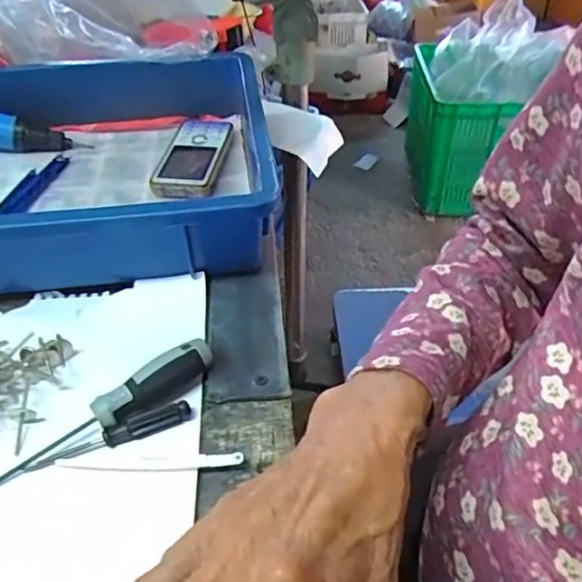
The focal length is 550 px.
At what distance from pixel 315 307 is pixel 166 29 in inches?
33.22

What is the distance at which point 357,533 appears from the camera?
200mm

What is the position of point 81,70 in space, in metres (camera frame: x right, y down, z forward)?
(-0.219, -0.231, 0.575)

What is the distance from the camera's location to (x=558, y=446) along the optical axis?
8.41 inches

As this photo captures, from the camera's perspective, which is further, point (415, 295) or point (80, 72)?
point (80, 72)

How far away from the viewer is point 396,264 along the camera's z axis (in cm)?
165.5

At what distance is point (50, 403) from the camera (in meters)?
0.342

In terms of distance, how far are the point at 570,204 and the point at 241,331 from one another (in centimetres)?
21.6

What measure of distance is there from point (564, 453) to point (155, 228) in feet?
0.918

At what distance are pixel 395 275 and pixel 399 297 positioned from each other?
0.293 m

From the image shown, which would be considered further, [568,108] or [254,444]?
[254,444]

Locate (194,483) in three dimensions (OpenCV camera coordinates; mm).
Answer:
(-52, 104, 298)

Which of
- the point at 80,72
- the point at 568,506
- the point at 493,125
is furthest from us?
the point at 493,125

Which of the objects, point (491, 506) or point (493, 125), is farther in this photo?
point (493, 125)

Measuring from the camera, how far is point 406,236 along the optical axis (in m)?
1.752

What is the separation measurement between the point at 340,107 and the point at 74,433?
8.034 ft

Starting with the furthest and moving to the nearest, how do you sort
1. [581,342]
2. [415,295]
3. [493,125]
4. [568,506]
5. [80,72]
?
[493,125]
[80,72]
[415,295]
[581,342]
[568,506]

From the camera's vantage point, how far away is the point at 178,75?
23.59 inches

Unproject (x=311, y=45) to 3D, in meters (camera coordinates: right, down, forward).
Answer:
(0.028, -0.332, 0.744)

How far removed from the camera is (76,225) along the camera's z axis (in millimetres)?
367

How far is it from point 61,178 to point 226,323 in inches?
10.74

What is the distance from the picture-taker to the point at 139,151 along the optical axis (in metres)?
0.595

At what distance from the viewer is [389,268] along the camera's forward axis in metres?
1.641
